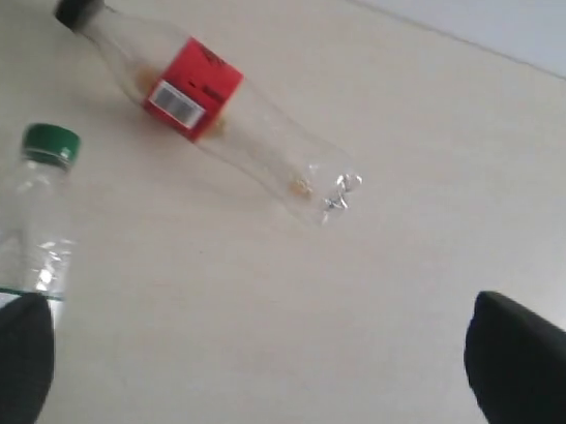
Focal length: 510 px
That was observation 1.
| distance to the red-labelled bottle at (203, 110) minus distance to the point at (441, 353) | -109 millimeters. |
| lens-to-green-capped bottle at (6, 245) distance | 322 millimeters. |
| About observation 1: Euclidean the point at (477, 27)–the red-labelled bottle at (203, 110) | 320 millimeters. |
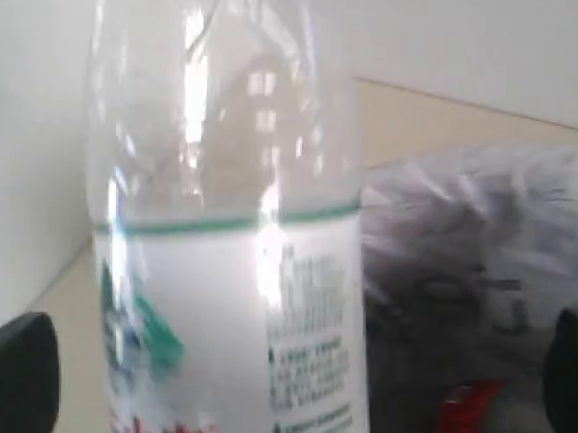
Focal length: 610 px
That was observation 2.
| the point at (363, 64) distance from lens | 710 millimeters. |
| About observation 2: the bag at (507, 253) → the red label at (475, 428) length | 96 millimeters. |
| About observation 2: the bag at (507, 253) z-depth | 344 millimeters. |
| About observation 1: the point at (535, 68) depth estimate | 571 millimeters. |
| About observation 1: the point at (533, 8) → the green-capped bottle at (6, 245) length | 483 millimeters. |
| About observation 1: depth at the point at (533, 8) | 476 millimeters. |
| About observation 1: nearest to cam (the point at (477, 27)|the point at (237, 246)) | The point at (237, 246). |
